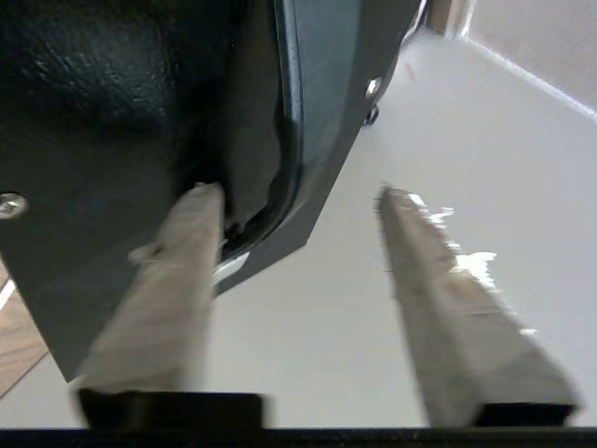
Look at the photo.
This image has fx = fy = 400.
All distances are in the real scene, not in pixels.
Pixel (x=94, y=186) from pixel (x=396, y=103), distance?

41.1 centimeters

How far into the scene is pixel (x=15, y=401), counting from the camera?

44.2 centimeters

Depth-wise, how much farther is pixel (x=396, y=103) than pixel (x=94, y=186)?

35.4 centimeters

